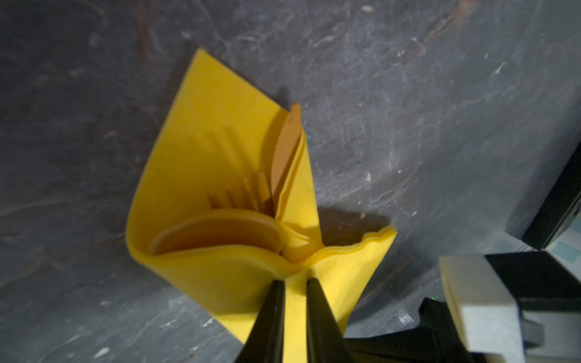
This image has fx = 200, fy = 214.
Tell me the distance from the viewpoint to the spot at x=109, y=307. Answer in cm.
approximately 7.6 centimeters
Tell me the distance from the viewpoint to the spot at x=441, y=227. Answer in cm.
approximately 17.7 centimeters
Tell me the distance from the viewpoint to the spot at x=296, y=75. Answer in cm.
approximately 7.0 centimeters
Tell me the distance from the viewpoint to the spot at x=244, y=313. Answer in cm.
approximately 9.2 centimeters
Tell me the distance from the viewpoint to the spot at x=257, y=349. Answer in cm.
approximately 5.8 centimeters
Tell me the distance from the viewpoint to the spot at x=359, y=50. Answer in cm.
approximately 7.6 centimeters
